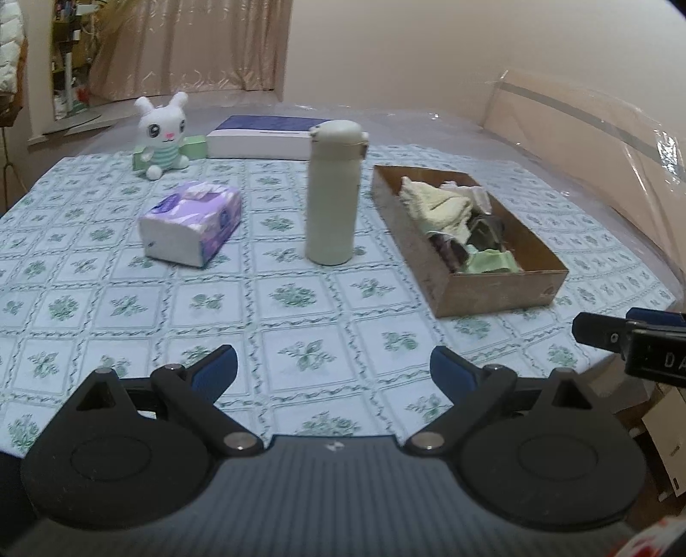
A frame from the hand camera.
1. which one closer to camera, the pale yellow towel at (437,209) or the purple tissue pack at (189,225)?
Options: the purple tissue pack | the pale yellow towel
the purple tissue pack
